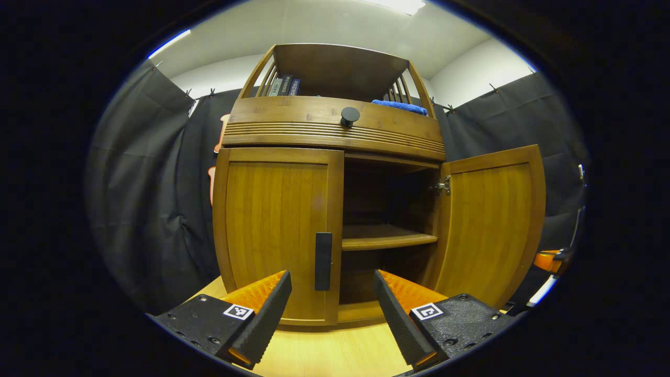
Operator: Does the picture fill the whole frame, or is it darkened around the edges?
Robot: It is darkened around the edges, with the fisheye view surrounded by black.
Operator: Can you tell if the wooden shoe cabinet located at [335, 122] is more than 20 centimetres away from the camera?
Robot: Yes.
Operator: Any idea how far the dark vertical handle located at [323, 261] is from the surface at [317, 84]? Roughly is fine. Don't use digits.
Robot: Eighty-nine centimetres.
Operator: If I'm looking through this camera, how far away is the dark vertical handle located at [323, 261]? Roughly is fine. Don't use digits.
Robot: Thirty centimetres.
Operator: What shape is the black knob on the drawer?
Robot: Round
Operator: Taking depth into account, what's the distance between the wooden shoe cabinet located at [335, 122] and the spot located at [384, 238]? Roughly is fine. Don't use digits.
Robot: Thirty-four centimetres.
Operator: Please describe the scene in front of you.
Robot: A wooden cabinet stands in front of me, with its left door closed and its right door open to show a shelf inside. Above the doors is a drawer with a black knob, and an open top compartment holds some books and something blue. Dark curtains hang on both sides, and my two gripper fingers, black and orange, reach in from the bottom.
